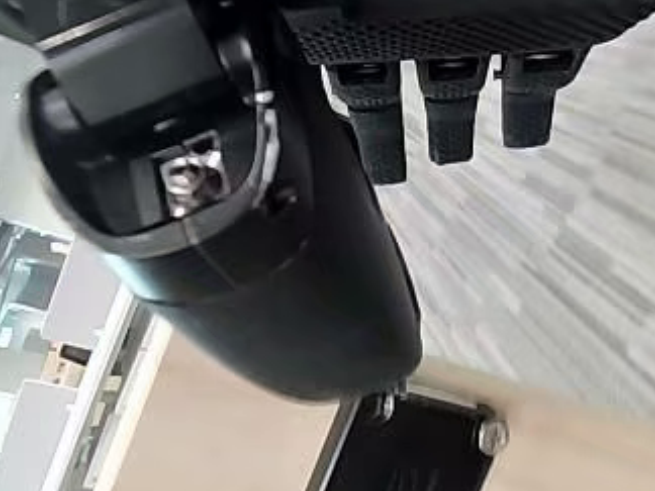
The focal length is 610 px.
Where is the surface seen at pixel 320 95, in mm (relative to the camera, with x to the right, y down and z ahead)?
(-1, -16, 66)

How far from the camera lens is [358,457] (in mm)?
125

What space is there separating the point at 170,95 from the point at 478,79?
0.222ft

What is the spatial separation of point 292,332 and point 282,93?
0.095 feet

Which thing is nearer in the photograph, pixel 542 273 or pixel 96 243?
pixel 96 243

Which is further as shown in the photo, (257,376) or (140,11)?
(257,376)

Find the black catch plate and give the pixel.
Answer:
(401, 477)

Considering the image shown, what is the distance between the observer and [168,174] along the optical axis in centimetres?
6.3

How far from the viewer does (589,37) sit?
72mm

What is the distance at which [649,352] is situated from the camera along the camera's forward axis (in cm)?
96.9

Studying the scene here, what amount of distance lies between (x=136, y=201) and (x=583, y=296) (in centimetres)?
118.4

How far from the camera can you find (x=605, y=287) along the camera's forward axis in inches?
42.71

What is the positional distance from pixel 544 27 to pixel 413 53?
0.02m

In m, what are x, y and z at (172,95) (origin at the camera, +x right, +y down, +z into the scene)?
(-0.015, -0.014, 0.060)

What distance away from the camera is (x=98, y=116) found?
0.06 m

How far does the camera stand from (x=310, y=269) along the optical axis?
0.07 meters

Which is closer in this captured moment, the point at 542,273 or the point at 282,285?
the point at 282,285

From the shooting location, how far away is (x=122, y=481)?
0.12 metres
